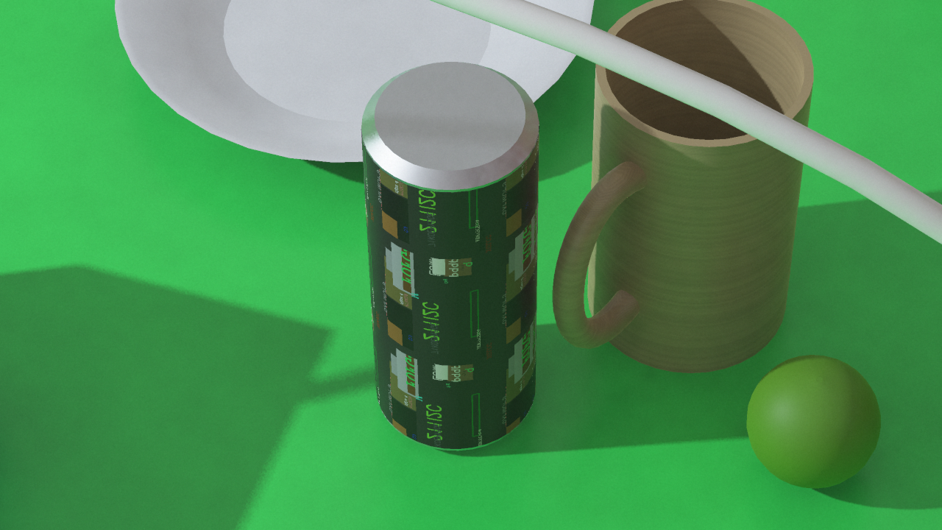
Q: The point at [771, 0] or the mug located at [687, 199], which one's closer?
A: The mug located at [687, 199] is nearer the lens.
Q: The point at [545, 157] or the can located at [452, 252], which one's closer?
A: The can located at [452, 252] is nearer the lens.
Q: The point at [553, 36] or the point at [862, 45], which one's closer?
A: The point at [553, 36] is nearer the lens.
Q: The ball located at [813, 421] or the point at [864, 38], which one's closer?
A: The ball located at [813, 421] is nearer the lens.
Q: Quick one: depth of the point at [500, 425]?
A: Maybe 34.8 inches.
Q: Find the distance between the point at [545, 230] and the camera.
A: Close to 37.6 inches.
